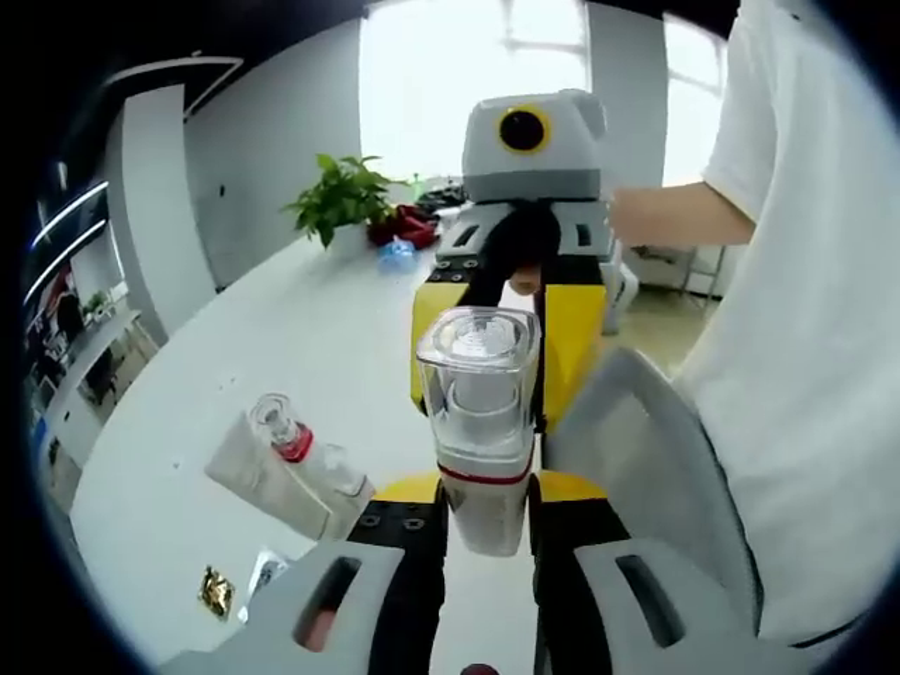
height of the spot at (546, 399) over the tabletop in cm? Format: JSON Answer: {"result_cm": 26}
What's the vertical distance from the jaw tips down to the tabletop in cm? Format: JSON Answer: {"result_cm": 20}
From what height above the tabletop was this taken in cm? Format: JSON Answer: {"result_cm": 32}
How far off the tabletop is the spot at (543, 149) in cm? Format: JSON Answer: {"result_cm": 32}
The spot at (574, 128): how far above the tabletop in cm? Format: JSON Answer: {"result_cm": 34}
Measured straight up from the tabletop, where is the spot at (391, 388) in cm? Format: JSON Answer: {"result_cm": 0}
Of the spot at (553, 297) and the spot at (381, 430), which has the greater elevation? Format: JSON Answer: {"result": "spot at (553, 297)"}
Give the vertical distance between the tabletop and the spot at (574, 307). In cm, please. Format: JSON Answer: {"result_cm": 27}
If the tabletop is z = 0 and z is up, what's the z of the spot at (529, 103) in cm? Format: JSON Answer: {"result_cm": 35}
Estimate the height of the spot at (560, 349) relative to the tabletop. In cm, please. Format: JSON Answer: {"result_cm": 27}
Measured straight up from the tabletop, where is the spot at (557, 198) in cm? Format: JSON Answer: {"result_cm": 29}
